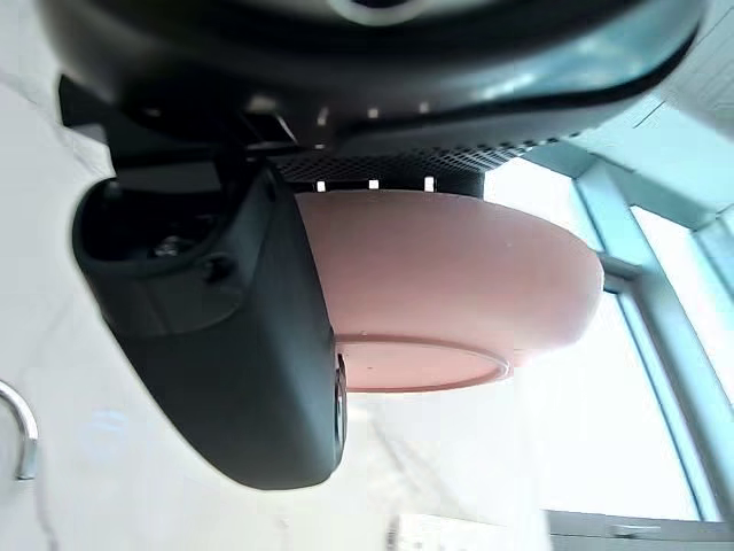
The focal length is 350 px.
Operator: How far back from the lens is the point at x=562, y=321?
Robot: Estimated at 9.0 centimeters.
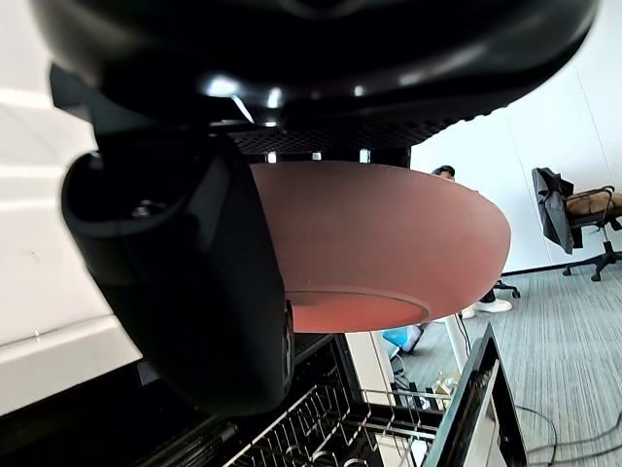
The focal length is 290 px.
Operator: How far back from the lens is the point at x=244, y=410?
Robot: Estimated at 6.6 centimeters.
